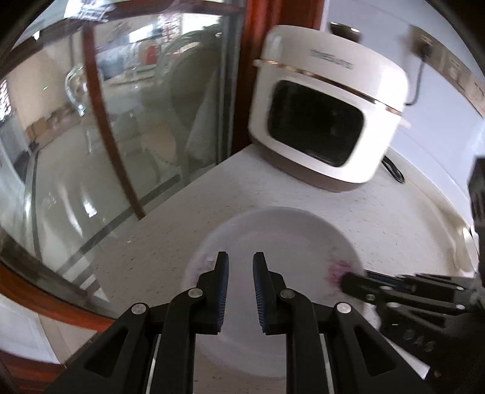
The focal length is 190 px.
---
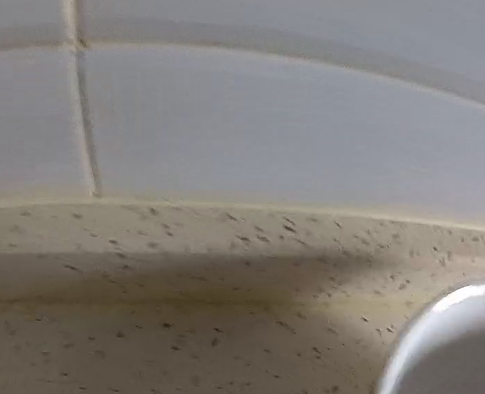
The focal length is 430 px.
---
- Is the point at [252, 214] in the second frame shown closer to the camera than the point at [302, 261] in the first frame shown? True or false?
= true
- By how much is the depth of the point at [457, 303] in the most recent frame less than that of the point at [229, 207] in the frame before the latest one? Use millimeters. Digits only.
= 116
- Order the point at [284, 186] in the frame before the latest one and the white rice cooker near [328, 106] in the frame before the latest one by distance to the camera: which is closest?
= white rice cooker near [328, 106] in the frame before the latest one
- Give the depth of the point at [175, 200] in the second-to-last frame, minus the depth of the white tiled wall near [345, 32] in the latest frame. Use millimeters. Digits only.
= 140
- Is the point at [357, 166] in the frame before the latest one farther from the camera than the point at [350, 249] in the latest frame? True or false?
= true
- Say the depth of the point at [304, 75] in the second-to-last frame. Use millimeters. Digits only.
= 149
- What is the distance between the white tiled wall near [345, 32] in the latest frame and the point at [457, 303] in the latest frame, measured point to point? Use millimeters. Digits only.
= 87
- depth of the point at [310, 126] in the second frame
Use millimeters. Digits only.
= 117
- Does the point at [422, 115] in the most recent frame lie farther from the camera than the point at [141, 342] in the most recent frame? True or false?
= false
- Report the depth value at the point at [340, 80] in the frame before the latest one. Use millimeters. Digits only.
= 132
